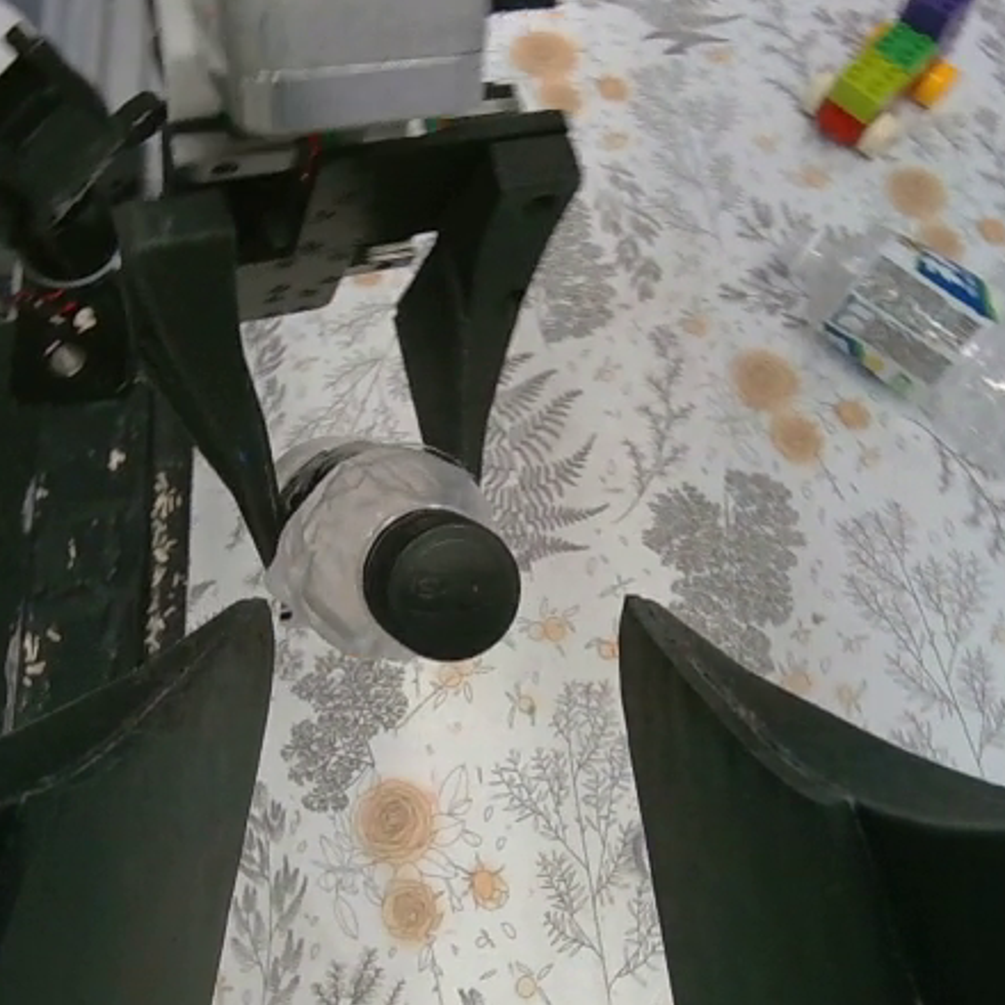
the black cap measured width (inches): 1.3
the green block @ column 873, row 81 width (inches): 1.4
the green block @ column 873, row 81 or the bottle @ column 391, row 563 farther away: green block
